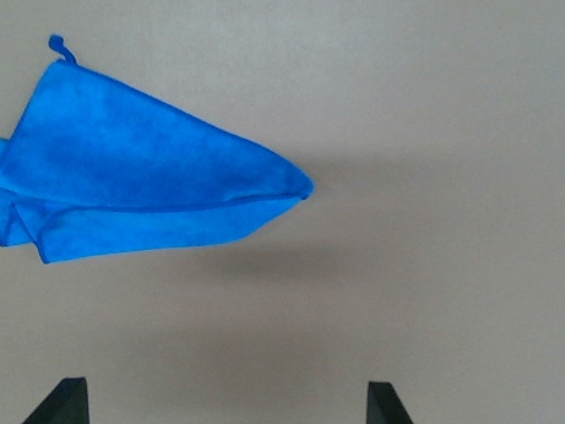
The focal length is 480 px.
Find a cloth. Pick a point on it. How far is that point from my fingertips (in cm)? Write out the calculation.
Where the fingertips would meet: pixel (231, 391), depth ≈ 16.4 cm
Cloth: pixel (103, 170), depth ≈ 46.1 cm
Ahead = object depth − fingertip depth = 46.1 − 16.4 = 29.7 cm
Right of the fingertips ≈ -14.4 cm
Down from the fingertips ≈ -10.6 cm
Straight-line distance = √(ahead² + right² + down²) = √(29.7² + (-14.4)² + (-10.6)²) = 34.7 cm
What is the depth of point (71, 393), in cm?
13.7
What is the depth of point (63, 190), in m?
0.458
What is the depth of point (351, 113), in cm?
45.3
